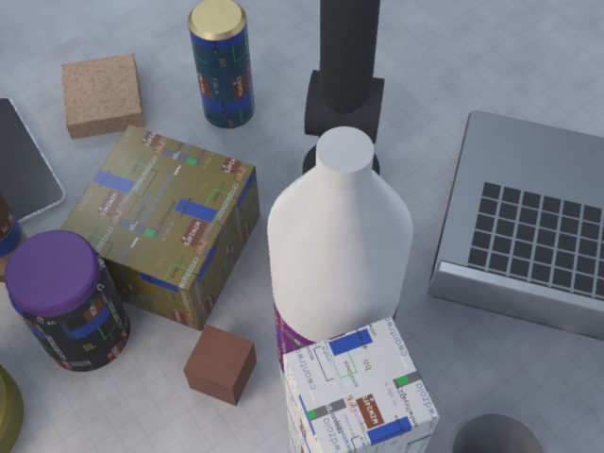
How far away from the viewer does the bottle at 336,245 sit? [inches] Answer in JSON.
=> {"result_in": 17.2}
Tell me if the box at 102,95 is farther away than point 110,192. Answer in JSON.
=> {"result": true}
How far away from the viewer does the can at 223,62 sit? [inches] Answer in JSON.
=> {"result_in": 28.5}
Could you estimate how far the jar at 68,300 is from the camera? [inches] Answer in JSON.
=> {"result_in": 22.6}
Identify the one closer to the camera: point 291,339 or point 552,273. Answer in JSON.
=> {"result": "point 291,339"}
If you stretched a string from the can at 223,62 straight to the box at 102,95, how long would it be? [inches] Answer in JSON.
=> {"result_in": 6.1}
